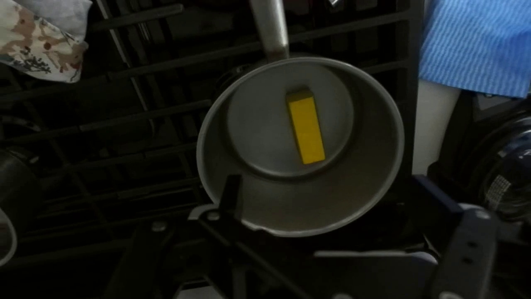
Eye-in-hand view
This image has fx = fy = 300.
**Before I do anything, I need to know how wide the yellow block at (307,127) is.**
about 1.1 in

**Work out how long the yellow block at (307,127) is.**
about 3.3 in

**Work out how far the yellow block at (307,127) is from the camera's viewpoint.**
about 13.2 in

